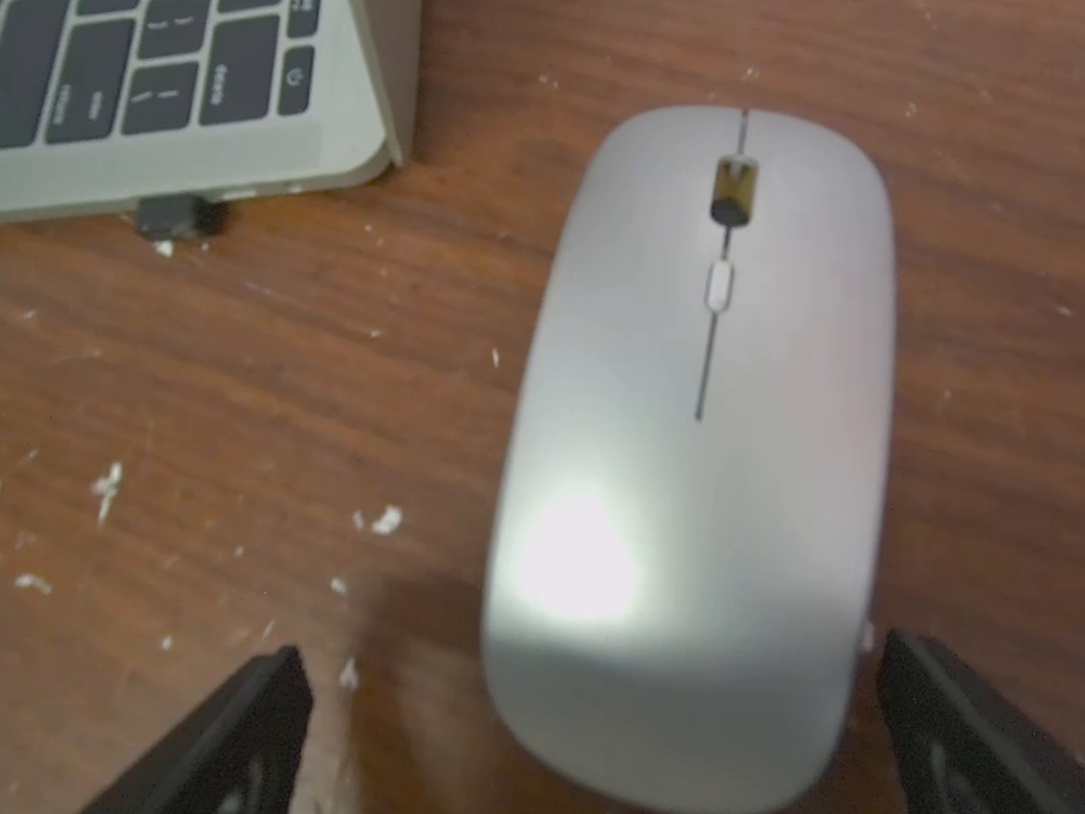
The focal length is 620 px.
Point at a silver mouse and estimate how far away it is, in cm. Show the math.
Location: (696, 460)
Endpoints: (511, 432), (886, 488)
Span in the image = √((886 − 511)² + (488 − 432)²) = 379 px
True span ≈ 5.5 cm
Depth = focal length × true span ÷ span in the image = 620 × 5.5 ÷ 379 = 9.0 cm
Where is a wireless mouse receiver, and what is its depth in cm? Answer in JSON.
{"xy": [177, 215], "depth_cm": 13.5}
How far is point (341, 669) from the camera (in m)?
0.11
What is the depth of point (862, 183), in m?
0.11
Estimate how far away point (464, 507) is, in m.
0.12
